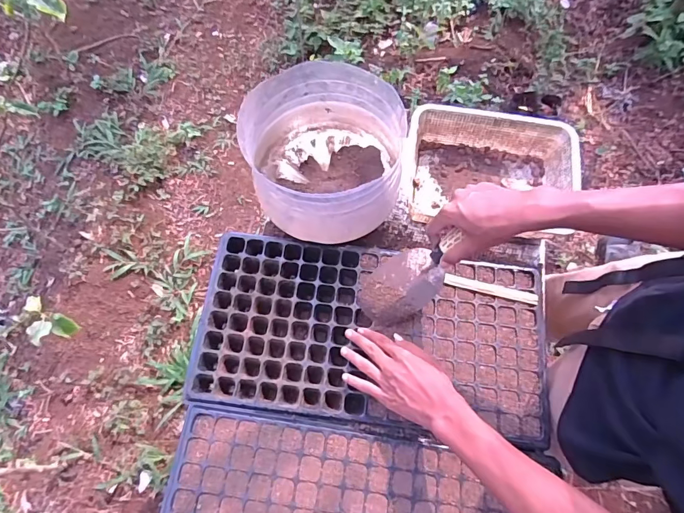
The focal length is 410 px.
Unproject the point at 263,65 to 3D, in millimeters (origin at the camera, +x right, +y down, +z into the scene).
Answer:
(-360, -870, 1887)

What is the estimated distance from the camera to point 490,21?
5.848ft

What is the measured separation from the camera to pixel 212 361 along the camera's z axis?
640mm

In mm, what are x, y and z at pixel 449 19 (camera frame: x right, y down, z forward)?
(463, -1016, 1774)

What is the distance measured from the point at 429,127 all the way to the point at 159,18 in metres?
1.811

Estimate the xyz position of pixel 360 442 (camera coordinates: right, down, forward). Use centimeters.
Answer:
(2.6, 26.1, 57.9)

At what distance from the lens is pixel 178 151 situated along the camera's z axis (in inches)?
64.52

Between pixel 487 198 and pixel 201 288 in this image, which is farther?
pixel 201 288

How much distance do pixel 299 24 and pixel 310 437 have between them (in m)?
1.756

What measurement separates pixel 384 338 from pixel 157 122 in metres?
1.551

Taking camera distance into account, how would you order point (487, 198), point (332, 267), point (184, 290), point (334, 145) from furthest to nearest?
point (184, 290), point (334, 145), point (332, 267), point (487, 198)

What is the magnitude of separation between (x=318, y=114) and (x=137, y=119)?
1.287 m

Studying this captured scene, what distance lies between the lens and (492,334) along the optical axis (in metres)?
0.638

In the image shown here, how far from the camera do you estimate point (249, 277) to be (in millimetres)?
675

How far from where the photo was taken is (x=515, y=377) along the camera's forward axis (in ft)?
2.019

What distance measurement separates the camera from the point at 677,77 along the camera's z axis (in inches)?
70.81

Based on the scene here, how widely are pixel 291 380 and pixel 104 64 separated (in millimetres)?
1811

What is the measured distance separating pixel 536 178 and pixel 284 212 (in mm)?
488

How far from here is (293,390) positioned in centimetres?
62.2

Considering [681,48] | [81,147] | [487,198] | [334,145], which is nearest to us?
[487,198]

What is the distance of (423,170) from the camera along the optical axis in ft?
2.581

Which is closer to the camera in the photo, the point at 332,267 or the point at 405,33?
the point at 332,267

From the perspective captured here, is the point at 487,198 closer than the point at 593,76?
Yes
